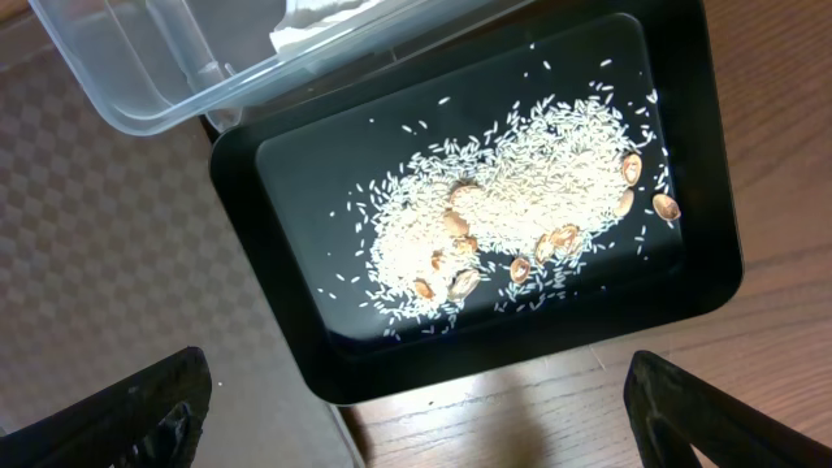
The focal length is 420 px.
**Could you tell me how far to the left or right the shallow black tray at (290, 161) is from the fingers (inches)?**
Left: 3.2 in

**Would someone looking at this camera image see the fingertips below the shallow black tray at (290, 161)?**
Yes

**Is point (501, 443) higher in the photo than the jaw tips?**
No

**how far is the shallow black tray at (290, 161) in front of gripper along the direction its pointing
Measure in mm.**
Approximately 197 mm

